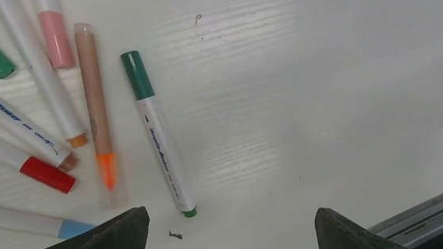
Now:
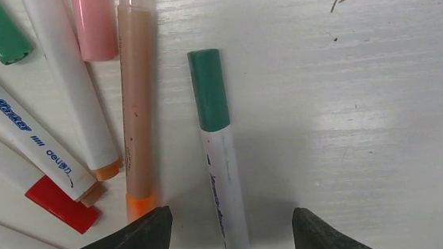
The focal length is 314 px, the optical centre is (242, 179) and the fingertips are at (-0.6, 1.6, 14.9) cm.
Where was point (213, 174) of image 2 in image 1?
[151, 127]
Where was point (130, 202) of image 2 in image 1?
[99, 157]
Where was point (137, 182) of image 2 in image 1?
[102, 141]
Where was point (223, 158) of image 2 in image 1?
[156, 115]
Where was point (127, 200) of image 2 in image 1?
[97, 157]
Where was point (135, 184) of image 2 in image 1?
[101, 143]
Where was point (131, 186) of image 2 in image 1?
[98, 145]
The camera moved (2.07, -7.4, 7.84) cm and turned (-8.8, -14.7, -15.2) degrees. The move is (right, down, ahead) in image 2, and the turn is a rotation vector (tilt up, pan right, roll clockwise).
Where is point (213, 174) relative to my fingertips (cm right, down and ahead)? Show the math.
Match in image 1: (151, 127)
Lens distortion: small
Corrected for the turn = (151, 127) rotated by (8.8, 14.7, 15.2) degrees = (254, 67)
Shift in y = 67 - 174 = -107 px
Pixels from centre = 67 - 179 = -112 px
Depth = (focal length * move down - pixels from centre * move ahead) / shift = (314 * (-7.4) - (-112) * 7.84) / (-107) = (-2323.6 - (-878.08)) / (-107) = -1445.52 / (-107) = 13.5 cm
Right of the camera = (x - centre x) * depth / focal length = (213 - 242) * 13.5 / 314 = -1.2 cm
Down from the camera = (y - centre y) * depth / focal length = (174 - 179) * 13.5 / 314 = -0.2 cm
Offset = (right, down, depth) - fingertips = (-1.2, -0.2, 13.5) - (-0.6, 1.6, 14.9) = (-0.6, -1.8, -1.4) cm
Would closing now pinch that exact spot? no
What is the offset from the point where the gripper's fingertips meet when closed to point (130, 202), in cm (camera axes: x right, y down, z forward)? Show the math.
Match in image 1: (99, 157)
Lens distortion: small
Corrected for the turn = (99, 157) rotated by (8.8, 14.7, 15.2) degrees = (201, 86)
Shift in y = 86 - 202 = -116 px
Pixels from centre = 86 - 179 = -93 px
Depth = (focal length * move down - pixels from centre * move ahead) / shift = (314 * (-7.4) - (-93) * 7.84) / (-116) = (-2323.6 - (-729.12)) / (-116) = -1594.48 / (-116) = 13.7 cm
Right of the camera = (x - centre x) * depth / focal length = (130 - 242) * 13.7 / 314 = -4.9 cm
Down from the camera = (y - centre y) * depth / focal length = (202 - 179) * 13.7 / 314 = 1.0 cm
Offset = (right, down, depth) - fingertips = (-4.9, 1.0, 13.7) - (-0.6, 1.6, 14.9) = (-4.3, -0.6, -1.2) cm
Would closing now pinch that exact spot? maybe
